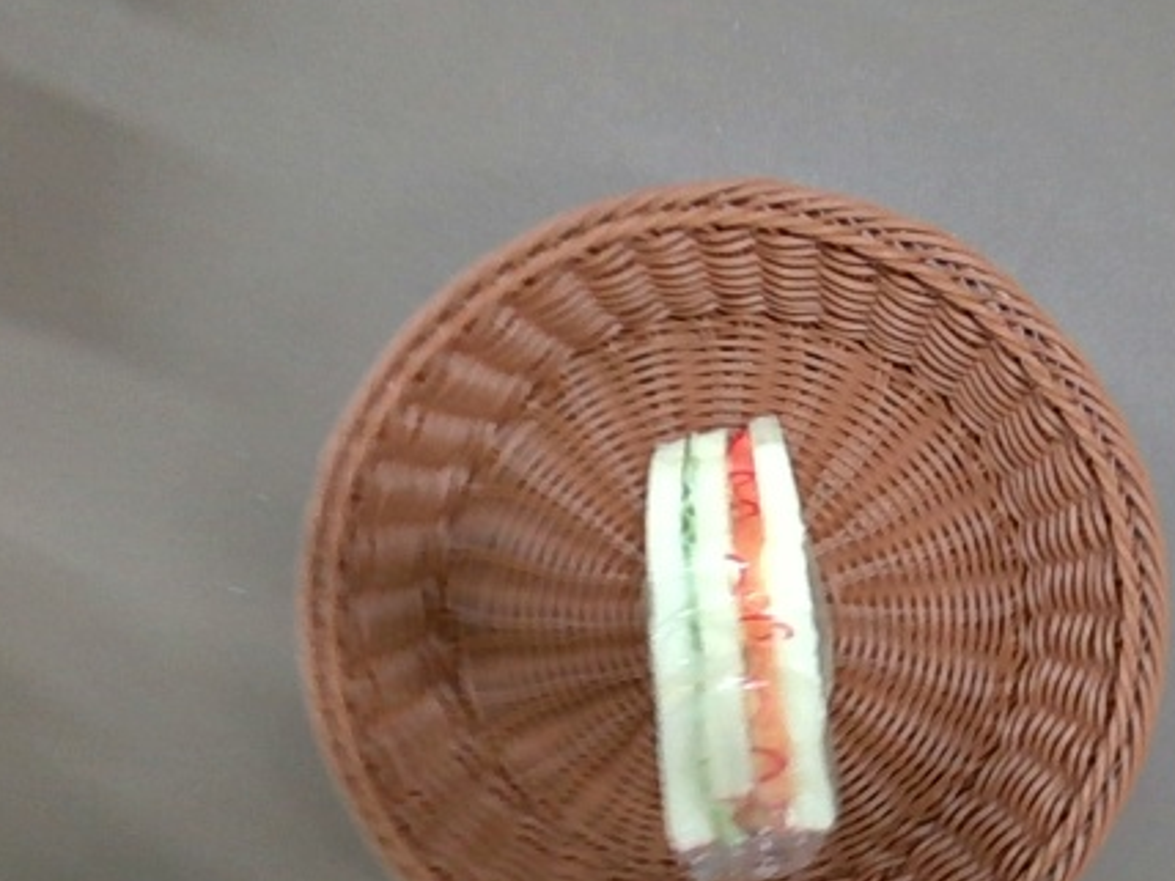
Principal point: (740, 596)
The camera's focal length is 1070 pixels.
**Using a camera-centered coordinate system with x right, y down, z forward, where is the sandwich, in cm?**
(0.0, 1.4, 31.1)

